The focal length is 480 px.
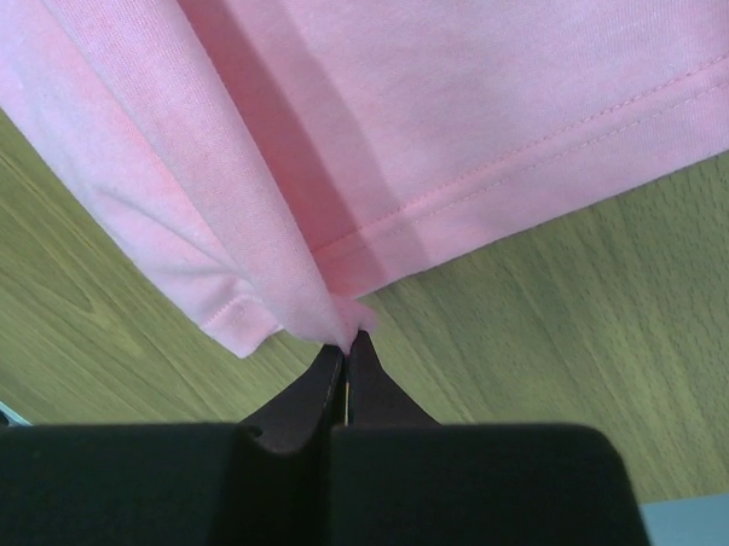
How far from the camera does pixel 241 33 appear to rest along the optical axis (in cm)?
13.2

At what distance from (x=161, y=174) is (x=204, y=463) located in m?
0.137

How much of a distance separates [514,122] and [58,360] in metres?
0.234

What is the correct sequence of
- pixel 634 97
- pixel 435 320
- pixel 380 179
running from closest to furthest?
pixel 634 97
pixel 380 179
pixel 435 320

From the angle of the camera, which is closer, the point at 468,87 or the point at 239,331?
the point at 468,87

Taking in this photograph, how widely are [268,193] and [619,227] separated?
106 mm

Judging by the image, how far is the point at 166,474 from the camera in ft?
0.105

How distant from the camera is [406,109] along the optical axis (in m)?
0.136

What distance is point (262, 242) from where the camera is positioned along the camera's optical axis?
14.3cm

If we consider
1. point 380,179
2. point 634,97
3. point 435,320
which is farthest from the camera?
point 435,320

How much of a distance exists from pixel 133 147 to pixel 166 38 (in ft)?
0.128

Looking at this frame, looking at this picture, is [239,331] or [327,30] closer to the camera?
[327,30]

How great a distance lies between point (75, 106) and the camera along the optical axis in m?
0.145

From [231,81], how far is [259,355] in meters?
0.112

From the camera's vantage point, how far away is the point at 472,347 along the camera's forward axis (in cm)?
18.1

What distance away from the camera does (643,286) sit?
154 mm

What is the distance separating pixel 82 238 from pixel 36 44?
73 millimetres

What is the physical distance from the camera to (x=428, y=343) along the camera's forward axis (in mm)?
184

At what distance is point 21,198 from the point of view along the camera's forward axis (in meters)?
0.180

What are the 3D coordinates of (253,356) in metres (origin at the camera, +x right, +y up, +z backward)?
(-0.048, -0.036, -0.206)

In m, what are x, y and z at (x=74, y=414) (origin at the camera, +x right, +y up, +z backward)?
(-0.160, -0.078, -0.260)

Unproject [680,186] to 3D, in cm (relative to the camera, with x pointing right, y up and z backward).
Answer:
(9.0, 2.5, -13.4)
